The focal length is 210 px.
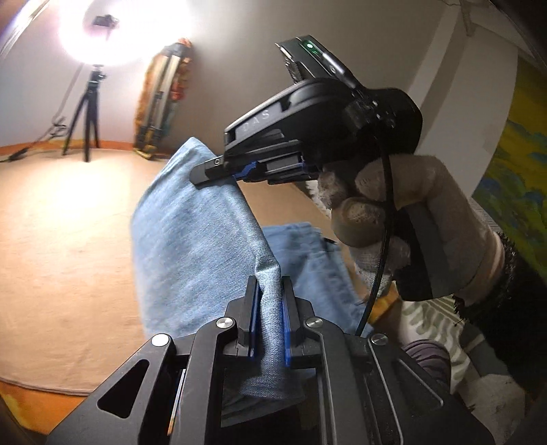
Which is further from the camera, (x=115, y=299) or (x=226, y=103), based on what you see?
(x=226, y=103)

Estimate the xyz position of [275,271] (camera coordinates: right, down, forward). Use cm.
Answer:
(0.2, 2.5, 11.1)

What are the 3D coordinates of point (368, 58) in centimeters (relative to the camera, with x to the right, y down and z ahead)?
(41.9, -72.2, 61.2)

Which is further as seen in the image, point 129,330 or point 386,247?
point 129,330

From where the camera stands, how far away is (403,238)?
0.266ft

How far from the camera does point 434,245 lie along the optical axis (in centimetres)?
7.2

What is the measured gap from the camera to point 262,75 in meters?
0.521

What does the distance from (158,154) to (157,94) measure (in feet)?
0.509

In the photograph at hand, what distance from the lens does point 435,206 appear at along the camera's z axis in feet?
0.231

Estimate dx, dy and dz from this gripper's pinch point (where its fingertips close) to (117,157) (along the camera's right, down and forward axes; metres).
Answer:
(-0.344, -0.189, 0.228)

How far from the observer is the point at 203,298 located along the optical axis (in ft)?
0.398

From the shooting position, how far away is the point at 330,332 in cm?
6.9

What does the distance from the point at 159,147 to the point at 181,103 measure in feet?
0.447

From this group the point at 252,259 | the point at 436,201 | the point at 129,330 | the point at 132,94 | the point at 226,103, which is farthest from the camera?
the point at 226,103

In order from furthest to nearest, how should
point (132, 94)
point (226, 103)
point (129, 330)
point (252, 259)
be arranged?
point (226, 103) → point (132, 94) → point (129, 330) → point (252, 259)

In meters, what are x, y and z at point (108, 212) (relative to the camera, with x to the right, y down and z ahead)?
(-0.245, -0.021, 0.246)

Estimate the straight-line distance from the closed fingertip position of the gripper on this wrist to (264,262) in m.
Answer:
0.021

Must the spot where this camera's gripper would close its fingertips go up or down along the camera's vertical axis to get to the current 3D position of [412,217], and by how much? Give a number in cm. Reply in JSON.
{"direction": "up", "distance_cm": 3.8}

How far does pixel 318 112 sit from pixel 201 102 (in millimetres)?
571

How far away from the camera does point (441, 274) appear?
6.8cm

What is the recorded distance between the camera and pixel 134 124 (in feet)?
1.387

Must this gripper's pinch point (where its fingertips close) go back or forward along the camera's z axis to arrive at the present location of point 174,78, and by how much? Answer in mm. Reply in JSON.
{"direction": "forward", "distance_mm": 242}

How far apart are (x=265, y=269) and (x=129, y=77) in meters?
0.571

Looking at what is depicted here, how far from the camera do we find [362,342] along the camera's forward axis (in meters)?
0.066

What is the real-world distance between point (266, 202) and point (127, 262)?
1.150 ft
